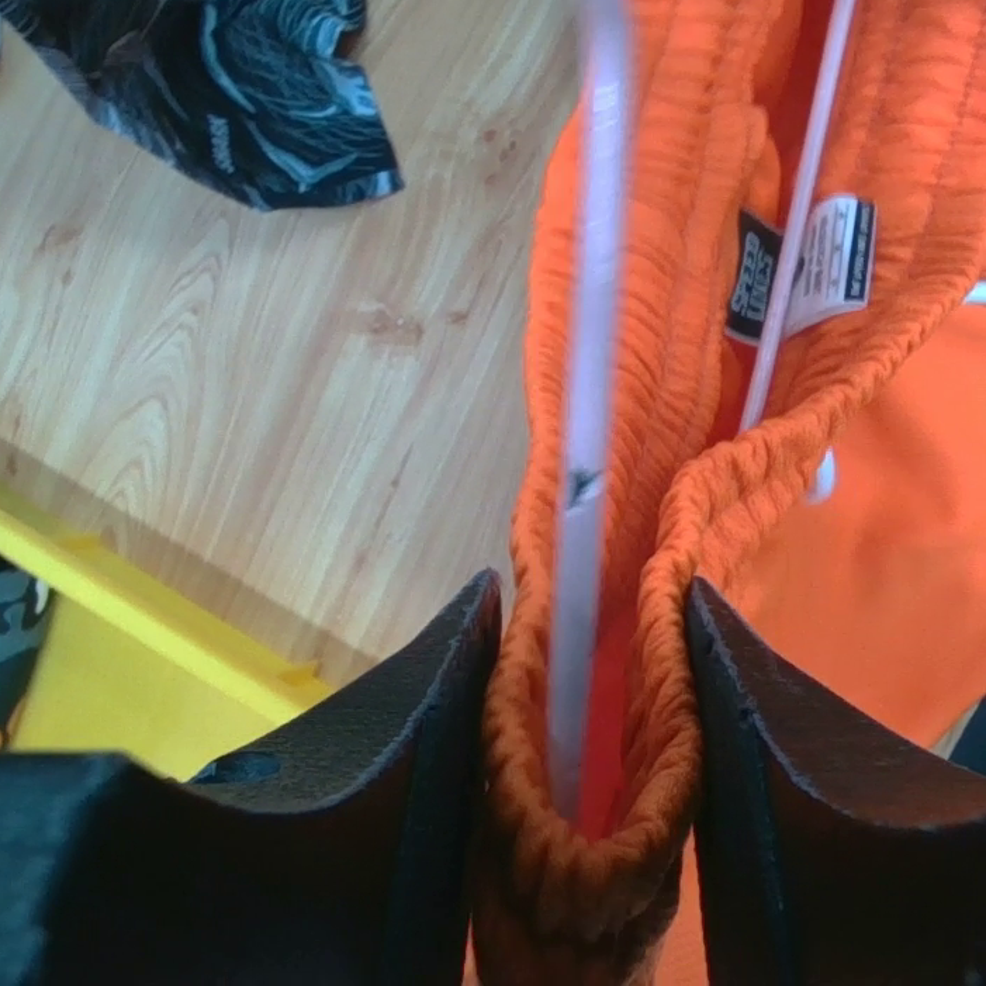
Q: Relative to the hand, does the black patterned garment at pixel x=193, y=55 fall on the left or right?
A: The answer is left.
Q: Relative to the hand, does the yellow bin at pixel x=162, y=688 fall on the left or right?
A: The answer is left.
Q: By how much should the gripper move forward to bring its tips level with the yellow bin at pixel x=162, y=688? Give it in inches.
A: Estimated 4.6 in.
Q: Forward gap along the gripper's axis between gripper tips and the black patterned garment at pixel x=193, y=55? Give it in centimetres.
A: Approximately 29.7 cm.
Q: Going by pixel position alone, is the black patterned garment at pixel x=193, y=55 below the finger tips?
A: No.
